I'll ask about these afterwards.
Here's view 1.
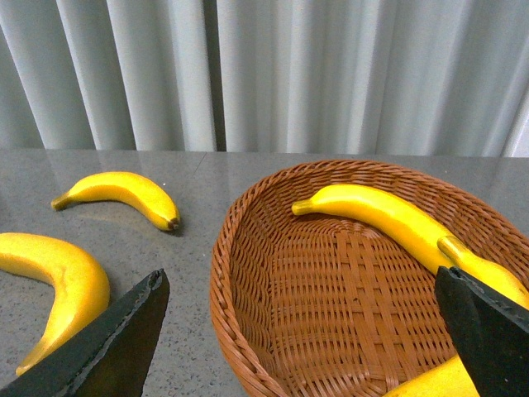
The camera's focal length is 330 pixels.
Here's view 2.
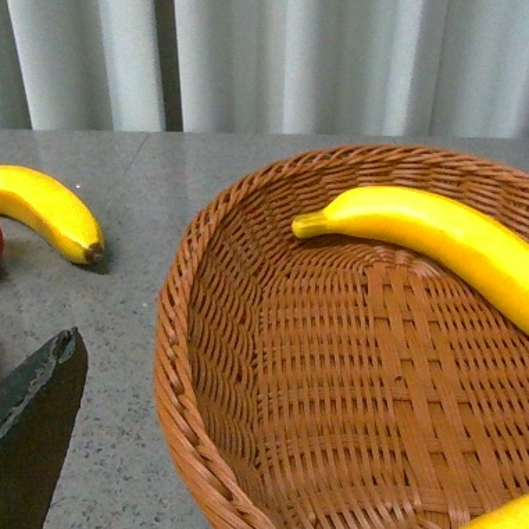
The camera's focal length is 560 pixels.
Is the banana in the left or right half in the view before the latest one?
left
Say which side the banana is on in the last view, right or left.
left
